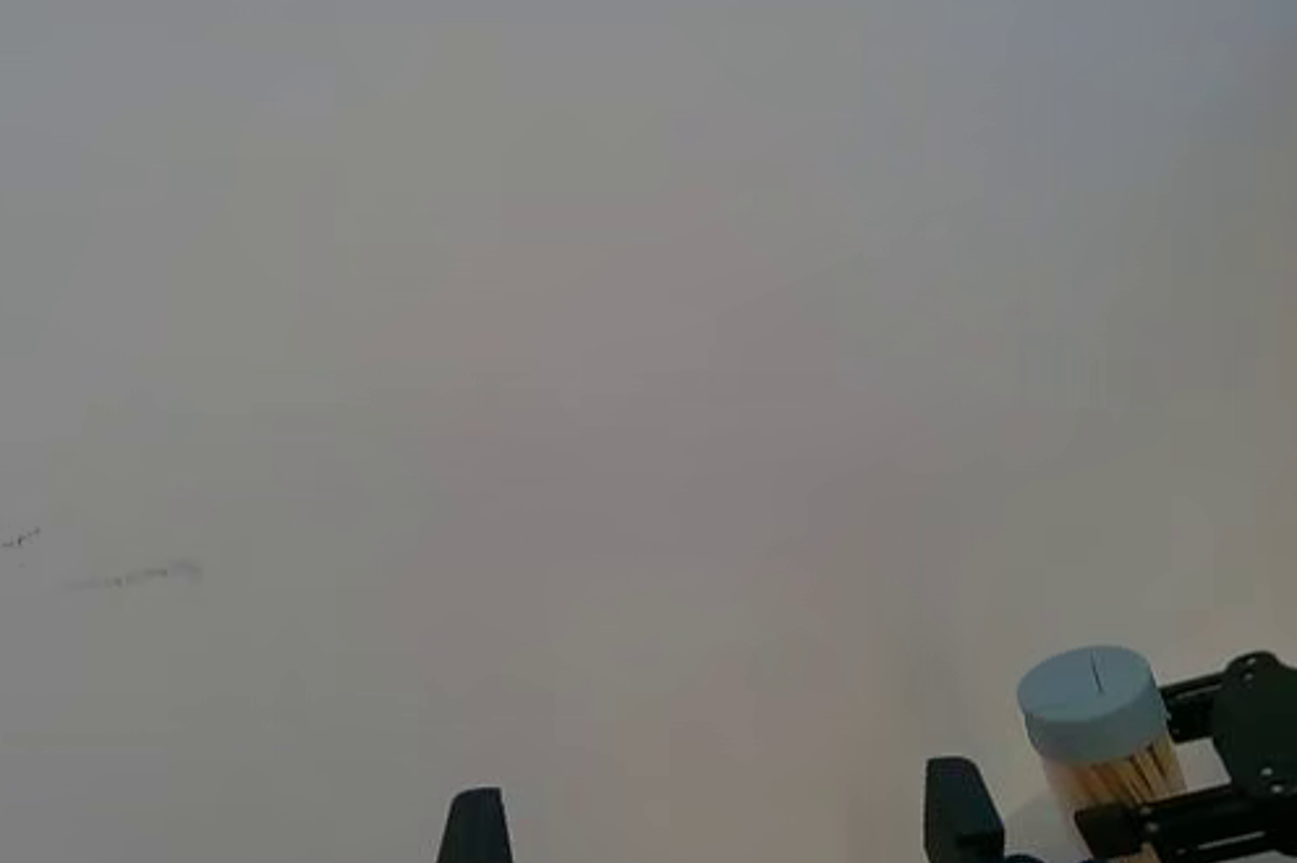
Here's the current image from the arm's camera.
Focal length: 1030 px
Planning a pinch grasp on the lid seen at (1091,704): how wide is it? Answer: approx. 4.8 cm
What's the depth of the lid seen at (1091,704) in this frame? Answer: approx. 36.8 cm
